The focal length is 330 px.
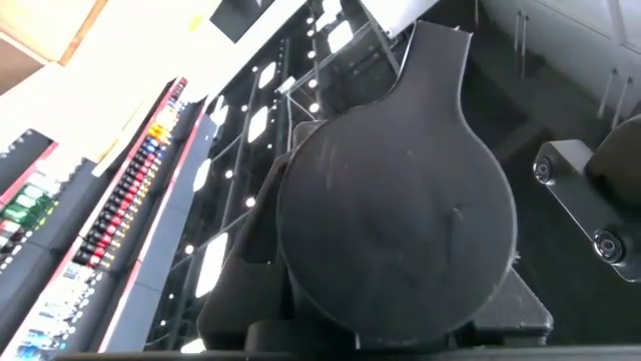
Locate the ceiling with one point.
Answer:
(240, 150)

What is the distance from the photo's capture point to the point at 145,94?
34.59 inches

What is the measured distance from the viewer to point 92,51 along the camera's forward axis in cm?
68.4
